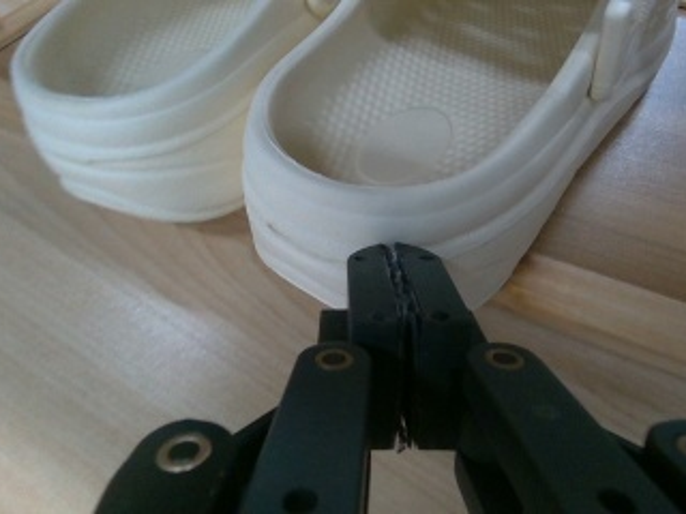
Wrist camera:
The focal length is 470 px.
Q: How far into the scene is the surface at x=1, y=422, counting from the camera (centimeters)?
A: 14.2 cm
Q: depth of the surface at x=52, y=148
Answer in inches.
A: 5.4 in
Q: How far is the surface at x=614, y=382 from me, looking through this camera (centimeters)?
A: 13.7 cm
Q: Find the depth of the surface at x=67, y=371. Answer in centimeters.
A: 15.0 cm
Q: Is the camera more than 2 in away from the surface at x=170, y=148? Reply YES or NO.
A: YES
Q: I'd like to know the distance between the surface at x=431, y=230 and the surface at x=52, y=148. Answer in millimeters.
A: 115 mm
